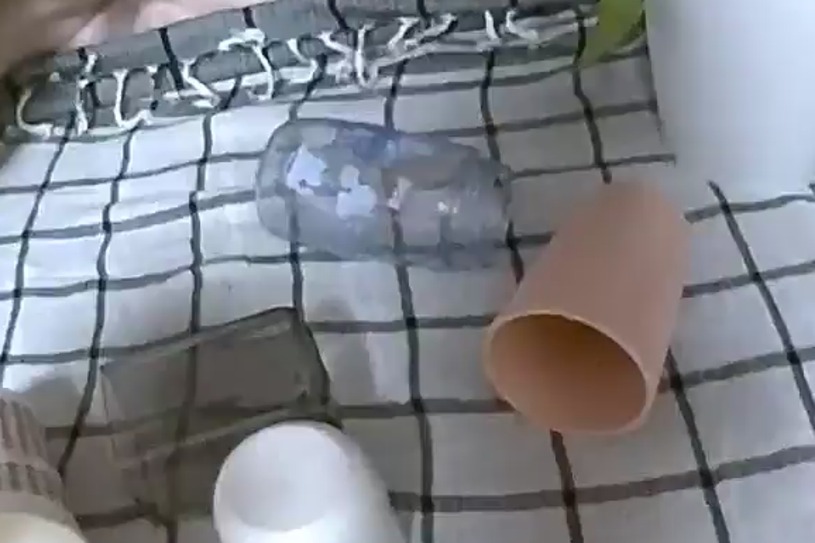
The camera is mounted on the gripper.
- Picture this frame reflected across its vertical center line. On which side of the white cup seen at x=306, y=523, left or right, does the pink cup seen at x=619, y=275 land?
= left
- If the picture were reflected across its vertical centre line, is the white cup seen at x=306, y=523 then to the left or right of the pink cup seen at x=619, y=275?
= right
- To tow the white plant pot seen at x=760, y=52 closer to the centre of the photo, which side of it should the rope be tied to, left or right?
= left
